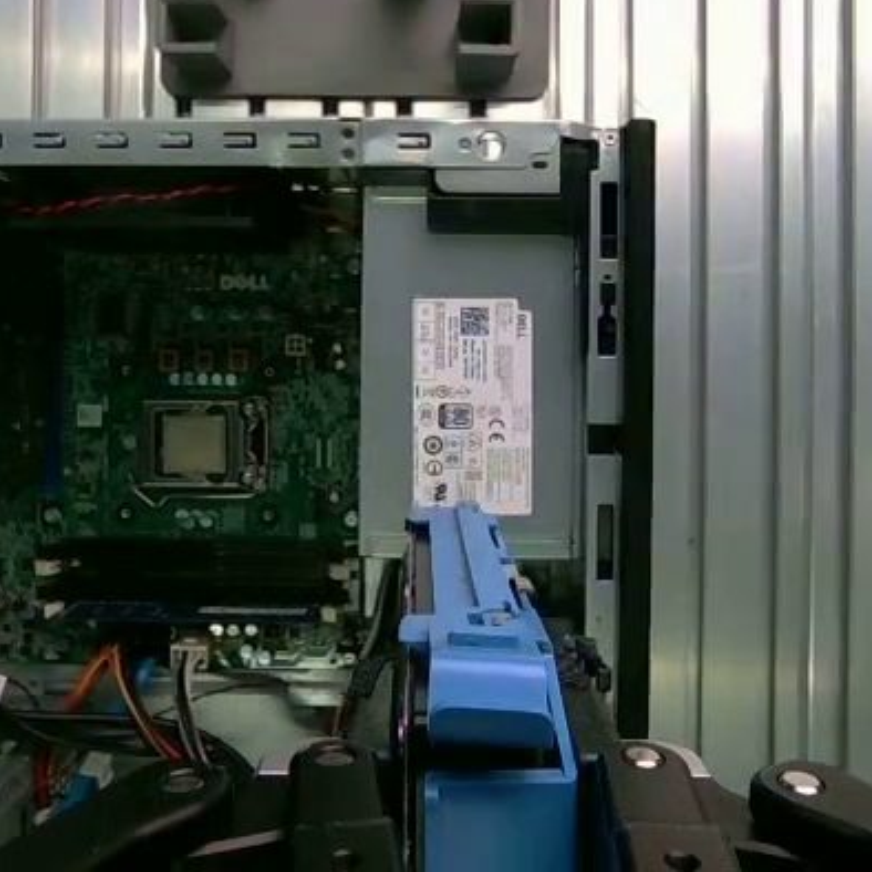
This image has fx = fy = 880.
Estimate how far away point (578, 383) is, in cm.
31.1
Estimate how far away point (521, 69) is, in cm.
46.4
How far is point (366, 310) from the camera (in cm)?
31.4
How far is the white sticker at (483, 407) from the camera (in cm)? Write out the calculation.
Actual span ≈ 4.2 cm
Endpoints: (414, 407), (532, 407)
Apparent span = 532 − 414 = 118 px
Depth = focal length × actual span ÷ apparent span = 880 × 4.2 ÷ 118 = 31.3 cm
